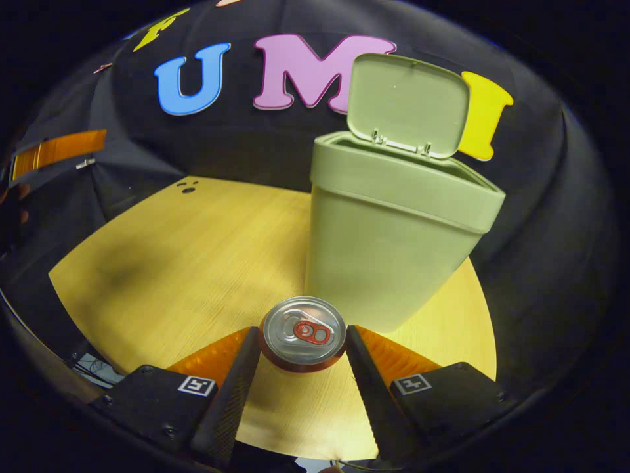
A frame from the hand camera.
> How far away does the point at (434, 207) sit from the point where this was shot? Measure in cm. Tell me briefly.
About 15.6 cm.
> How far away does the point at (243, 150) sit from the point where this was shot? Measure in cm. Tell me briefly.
About 59.3 cm.
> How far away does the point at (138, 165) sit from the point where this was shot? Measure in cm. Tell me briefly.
About 57.9 cm.
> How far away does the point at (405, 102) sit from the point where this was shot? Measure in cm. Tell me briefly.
About 24.2 cm.
